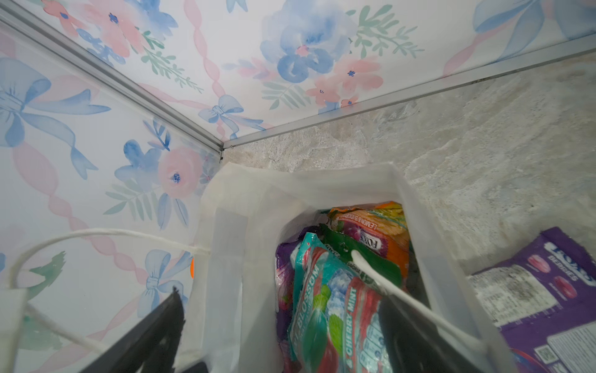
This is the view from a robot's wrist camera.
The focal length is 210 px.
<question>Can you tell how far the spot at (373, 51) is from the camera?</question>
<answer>~13.7 inches</answer>
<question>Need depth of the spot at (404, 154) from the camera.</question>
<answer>~13.7 inches</answer>
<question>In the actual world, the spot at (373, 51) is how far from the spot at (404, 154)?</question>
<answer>~6.6 inches</answer>
